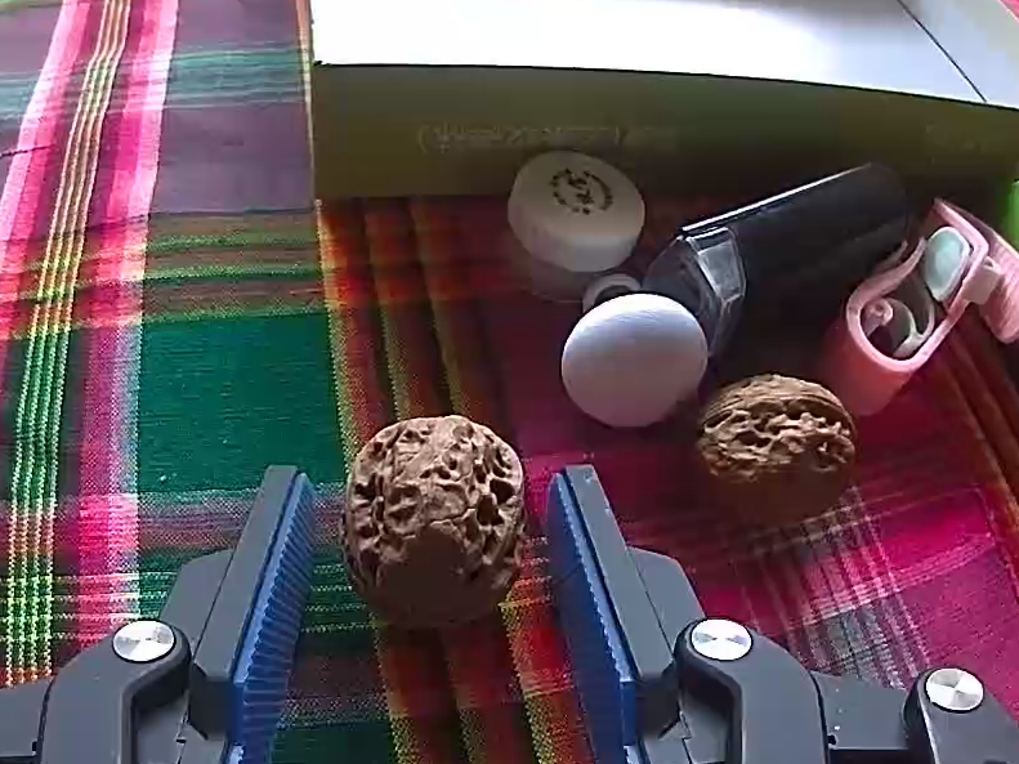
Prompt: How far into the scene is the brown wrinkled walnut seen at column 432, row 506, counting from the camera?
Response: Close to 0.100 m.

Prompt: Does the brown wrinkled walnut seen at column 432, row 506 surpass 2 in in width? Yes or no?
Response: no

